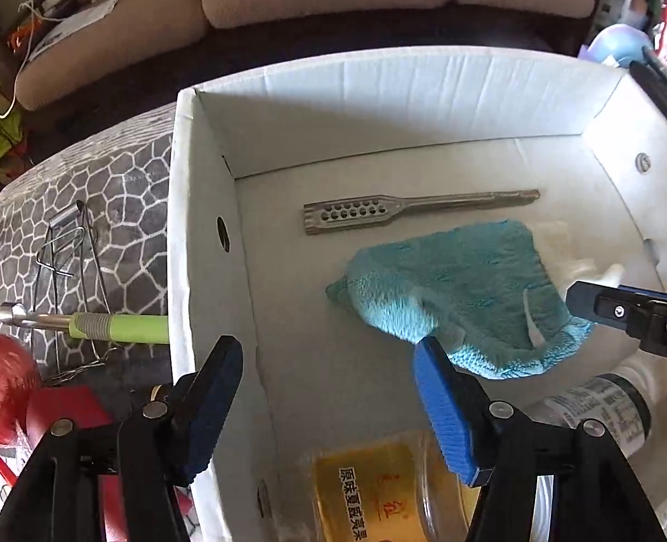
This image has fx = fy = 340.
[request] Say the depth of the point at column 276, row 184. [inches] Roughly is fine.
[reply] 10 inches
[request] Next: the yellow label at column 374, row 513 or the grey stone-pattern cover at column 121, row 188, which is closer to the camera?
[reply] the yellow label
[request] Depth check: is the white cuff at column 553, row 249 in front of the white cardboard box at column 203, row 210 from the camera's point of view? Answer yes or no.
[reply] no
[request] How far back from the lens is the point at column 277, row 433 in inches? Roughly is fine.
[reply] 8 inches
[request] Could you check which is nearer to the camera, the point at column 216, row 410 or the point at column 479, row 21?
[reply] the point at column 216, row 410
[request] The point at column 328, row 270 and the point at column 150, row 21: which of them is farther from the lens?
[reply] the point at column 150, row 21
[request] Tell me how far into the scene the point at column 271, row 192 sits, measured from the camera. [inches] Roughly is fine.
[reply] 10 inches
